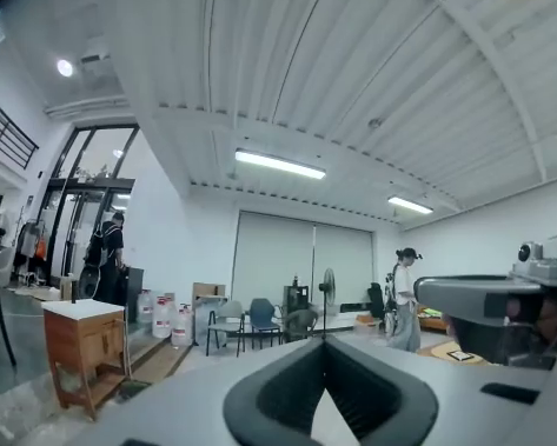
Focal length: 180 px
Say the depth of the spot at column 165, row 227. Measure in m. 3.39 metres
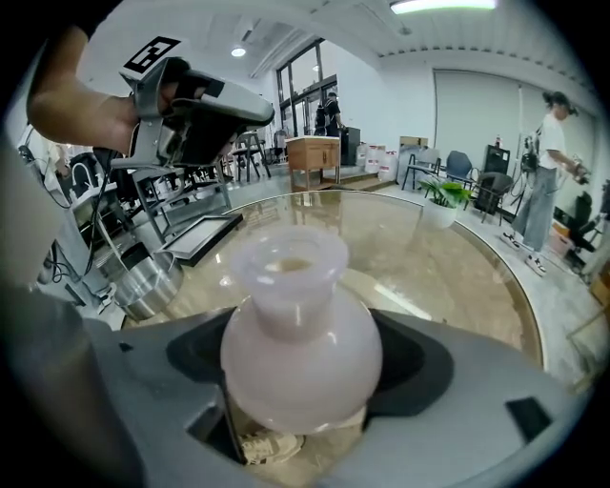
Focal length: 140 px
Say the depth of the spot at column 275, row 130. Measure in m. 5.46 metres
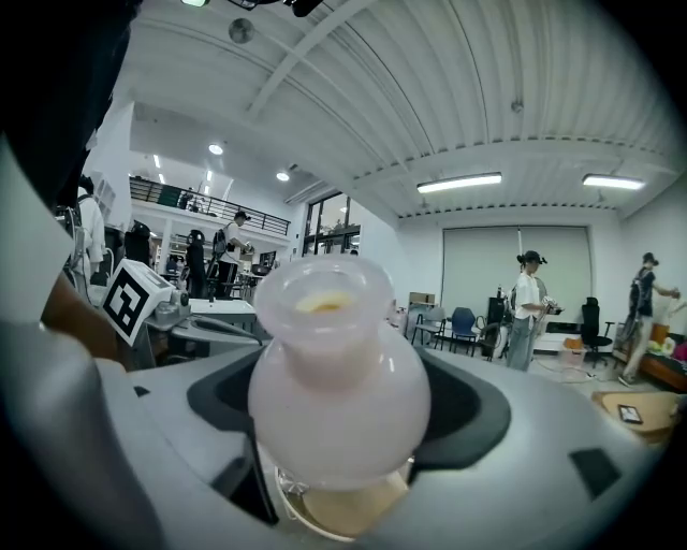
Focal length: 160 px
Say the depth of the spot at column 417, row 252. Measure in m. 3.77 metres
